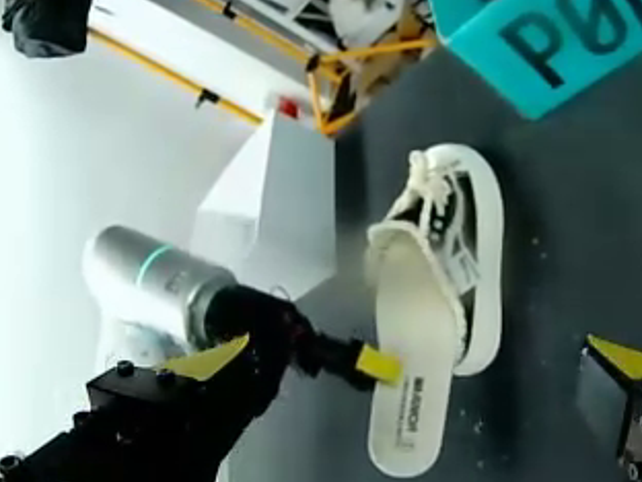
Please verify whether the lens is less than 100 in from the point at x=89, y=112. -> yes
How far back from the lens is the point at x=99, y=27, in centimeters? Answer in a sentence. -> The camera is separated from the point at x=99, y=27 by 202.3 cm.
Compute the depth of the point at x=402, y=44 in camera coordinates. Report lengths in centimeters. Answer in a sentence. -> The depth of the point at x=402, y=44 is 213.5 cm.
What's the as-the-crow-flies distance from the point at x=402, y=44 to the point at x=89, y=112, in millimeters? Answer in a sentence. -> In the real scene, the point at x=402, y=44 and the point at x=89, y=112 are separated by 1672 mm, point to point.
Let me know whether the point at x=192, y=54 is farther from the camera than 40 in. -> yes
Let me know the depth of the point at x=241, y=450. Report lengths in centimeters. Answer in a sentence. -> Measured from the camera, the point at x=241, y=450 is 79.0 cm away.
